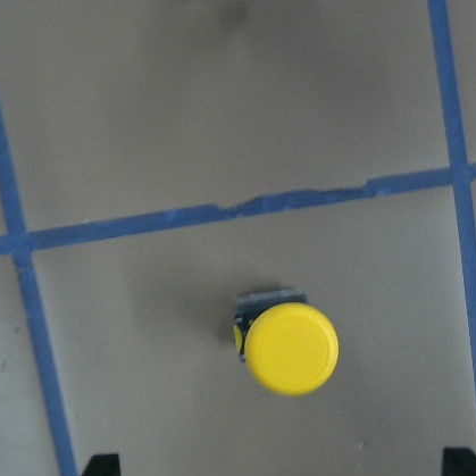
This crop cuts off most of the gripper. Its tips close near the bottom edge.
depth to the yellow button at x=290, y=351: 212 mm
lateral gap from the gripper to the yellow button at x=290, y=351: right by 9 mm
